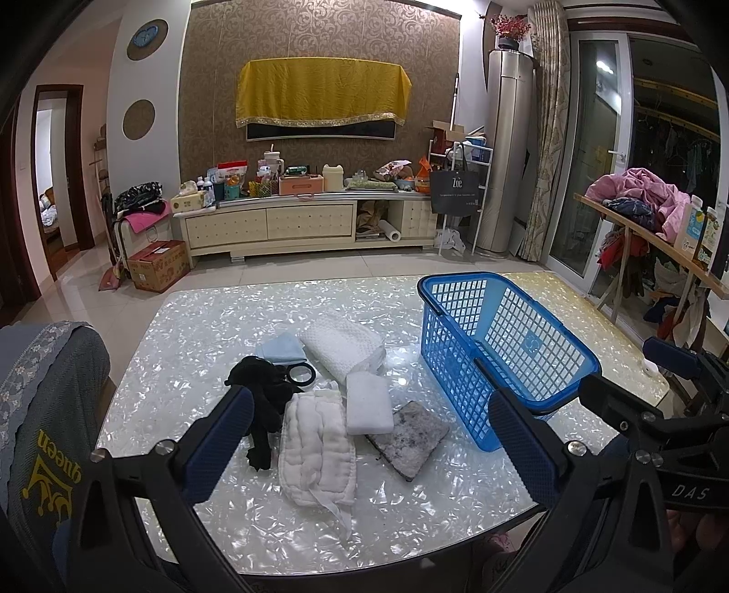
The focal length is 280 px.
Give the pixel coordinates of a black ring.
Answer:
(301, 375)

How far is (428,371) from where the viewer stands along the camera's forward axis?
0.432 meters

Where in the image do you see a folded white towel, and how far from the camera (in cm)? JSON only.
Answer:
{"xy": [342, 347], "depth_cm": 41.9}

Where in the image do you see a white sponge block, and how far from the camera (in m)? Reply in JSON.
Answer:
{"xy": [368, 403], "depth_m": 0.341}

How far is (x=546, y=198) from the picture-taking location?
1738mm

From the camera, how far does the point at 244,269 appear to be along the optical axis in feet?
5.207

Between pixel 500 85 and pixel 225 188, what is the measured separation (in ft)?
6.621

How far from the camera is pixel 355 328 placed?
17.66 inches

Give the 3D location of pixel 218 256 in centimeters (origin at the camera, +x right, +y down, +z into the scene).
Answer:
(-103.8, -34.0, 172.3)

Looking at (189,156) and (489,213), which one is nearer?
(189,156)

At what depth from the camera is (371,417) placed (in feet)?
1.058

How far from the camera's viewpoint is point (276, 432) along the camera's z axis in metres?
0.316

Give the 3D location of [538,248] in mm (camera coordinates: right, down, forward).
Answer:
(1405, -464, 1966)

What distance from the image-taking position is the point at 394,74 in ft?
4.669

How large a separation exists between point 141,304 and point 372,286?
143.2 centimetres

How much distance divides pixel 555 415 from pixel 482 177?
1.801 metres

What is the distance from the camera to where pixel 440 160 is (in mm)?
1780

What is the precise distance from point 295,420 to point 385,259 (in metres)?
1.573

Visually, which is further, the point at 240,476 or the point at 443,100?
the point at 443,100

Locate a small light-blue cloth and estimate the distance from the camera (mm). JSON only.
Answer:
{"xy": [281, 350], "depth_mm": 430}

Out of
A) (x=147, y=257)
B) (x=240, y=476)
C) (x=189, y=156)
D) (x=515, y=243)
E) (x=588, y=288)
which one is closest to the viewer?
(x=240, y=476)

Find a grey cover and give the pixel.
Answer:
[41, 411]

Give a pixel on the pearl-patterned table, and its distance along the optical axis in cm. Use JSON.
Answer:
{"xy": [192, 329], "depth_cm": 47.0}
